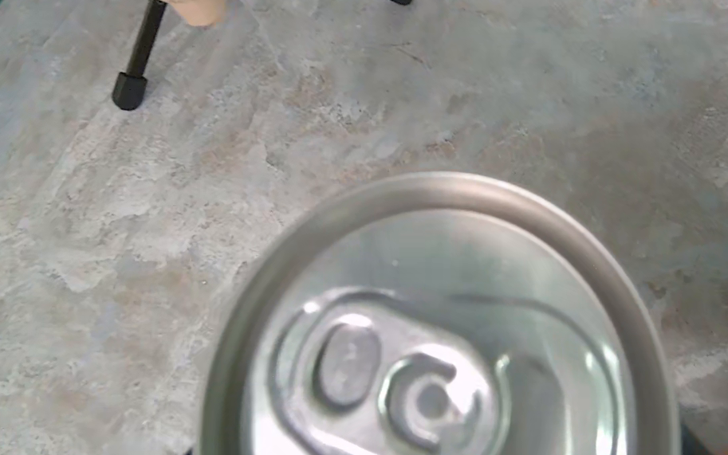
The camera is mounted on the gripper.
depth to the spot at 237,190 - 33.2 centimetres
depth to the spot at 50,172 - 36.8 centimetres
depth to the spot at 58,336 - 32.0 centimetres
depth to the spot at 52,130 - 38.2 centimetres
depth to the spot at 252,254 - 31.4 centimetres
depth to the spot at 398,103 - 33.0 centimetres
